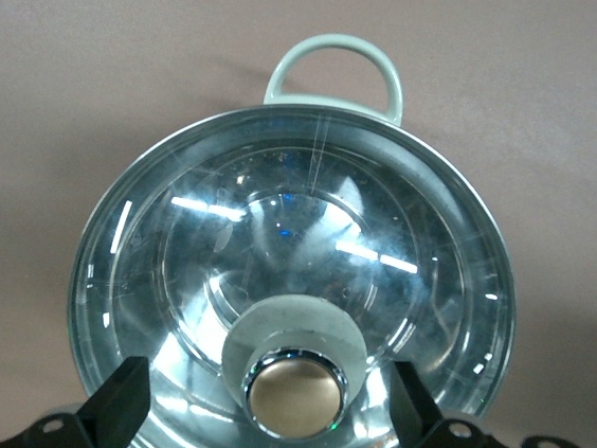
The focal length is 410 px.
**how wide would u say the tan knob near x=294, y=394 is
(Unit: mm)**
36 mm

